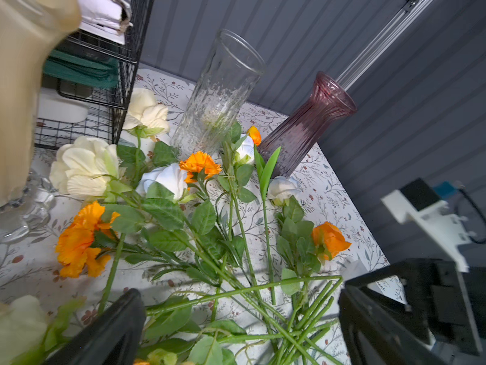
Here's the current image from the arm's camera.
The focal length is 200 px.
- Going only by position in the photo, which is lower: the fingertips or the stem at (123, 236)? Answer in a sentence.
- The fingertips are lower in the photo.
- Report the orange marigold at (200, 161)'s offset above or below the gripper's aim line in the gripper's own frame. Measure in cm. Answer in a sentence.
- The up/down move of the end effector in its own frame that lines it up with the orange marigold at (200, 161) is 3.5 cm down.
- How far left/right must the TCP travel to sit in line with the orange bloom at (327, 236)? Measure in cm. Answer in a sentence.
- Centering the tool tip on the orange bloom at (327, 236) calls for a sideways translation of 17.0 cm right.
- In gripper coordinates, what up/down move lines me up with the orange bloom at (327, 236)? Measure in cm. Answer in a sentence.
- The gripper's vertical error to the orange bloom at (327, 236), expressed in its own frame, is 17.6 cm down.
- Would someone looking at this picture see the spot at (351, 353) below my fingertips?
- Yes.
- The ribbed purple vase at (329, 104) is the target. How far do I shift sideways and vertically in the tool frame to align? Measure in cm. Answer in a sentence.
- The sideways and vertical offset from the gripper's axis to the ribbed purple vase at (329, 104) is 15.4 cm right and 4.2 cm up.
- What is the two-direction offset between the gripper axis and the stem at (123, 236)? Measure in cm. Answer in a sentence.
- Aligning the claw with the stem at (123, 236) in gripper coordinates takes 13.0 cm left and 6.6 cm down.
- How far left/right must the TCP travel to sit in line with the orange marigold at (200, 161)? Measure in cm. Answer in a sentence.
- Centering the tool tip on the orange marigold at (200, 161) calls for a sideways translation of 6.4 cm left.
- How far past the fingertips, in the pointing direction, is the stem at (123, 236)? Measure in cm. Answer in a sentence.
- The forward offset of the stem at (123, 236) from the gripper's fingertips along the approach axis is 11.6 cm.
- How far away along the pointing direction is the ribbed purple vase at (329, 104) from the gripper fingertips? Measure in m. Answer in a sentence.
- The fingertips would draw even with the ribbed purple vase at (329, 104) after a forward move of 0.303 m.
